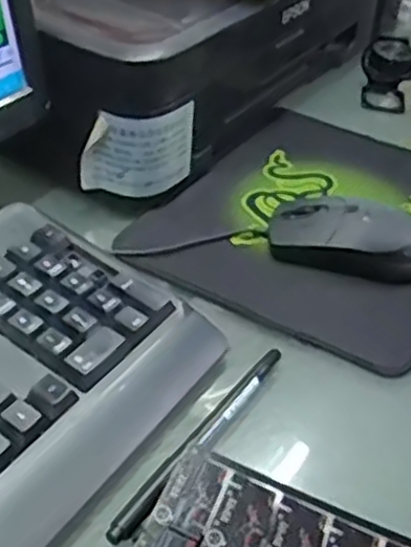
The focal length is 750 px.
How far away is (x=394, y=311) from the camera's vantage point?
46.4 cm

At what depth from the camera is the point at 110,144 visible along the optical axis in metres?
0.498

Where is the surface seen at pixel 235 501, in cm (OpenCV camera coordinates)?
(1.3, 9.9, 33.8)

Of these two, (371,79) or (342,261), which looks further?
(371,79)

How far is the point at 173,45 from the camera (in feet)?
1.545

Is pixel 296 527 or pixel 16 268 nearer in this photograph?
pixel 296 527

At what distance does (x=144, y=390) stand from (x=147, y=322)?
0.131 feet

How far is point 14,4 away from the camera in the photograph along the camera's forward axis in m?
0.447

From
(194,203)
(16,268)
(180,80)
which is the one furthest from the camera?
(194,203)

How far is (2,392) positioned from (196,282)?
0.499 ft

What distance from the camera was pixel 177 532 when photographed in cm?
32.3

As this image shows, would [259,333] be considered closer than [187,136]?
Yes

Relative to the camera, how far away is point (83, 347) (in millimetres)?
391

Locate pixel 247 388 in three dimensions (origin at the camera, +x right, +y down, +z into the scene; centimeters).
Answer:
(2.3, 6.1, 40.7)

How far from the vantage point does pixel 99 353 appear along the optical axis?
1.282 ft

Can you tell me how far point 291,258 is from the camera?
0.497 m

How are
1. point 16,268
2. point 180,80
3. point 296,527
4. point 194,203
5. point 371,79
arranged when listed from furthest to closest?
point 371,79
point 194,203
point 180,80
point 16,268
point 296,527

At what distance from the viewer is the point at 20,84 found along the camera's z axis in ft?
1.550

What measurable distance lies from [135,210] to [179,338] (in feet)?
0.515

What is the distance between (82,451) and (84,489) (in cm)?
1.8

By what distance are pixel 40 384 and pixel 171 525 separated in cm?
9.4

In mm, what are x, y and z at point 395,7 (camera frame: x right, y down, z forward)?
(222, -310, 850)

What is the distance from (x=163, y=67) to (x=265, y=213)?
0.443ft
